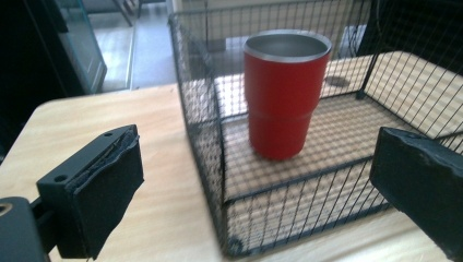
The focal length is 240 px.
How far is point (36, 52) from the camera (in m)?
0.98
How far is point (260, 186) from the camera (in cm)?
27.4
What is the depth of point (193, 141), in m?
0.32
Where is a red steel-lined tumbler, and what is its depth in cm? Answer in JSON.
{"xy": [283, 93], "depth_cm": 22.4}
